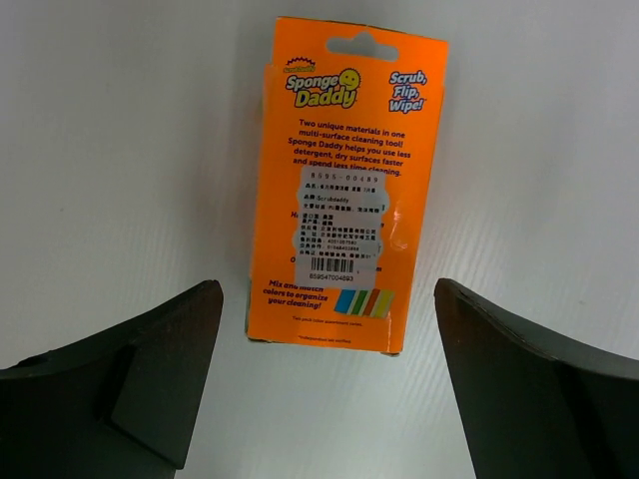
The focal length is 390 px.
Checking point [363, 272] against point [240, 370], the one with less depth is point [363, 272].
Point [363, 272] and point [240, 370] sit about eleven centimetres from each other.
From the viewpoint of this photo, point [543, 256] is twenty-two centimetres away.
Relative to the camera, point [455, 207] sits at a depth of twenty-one centimetres.
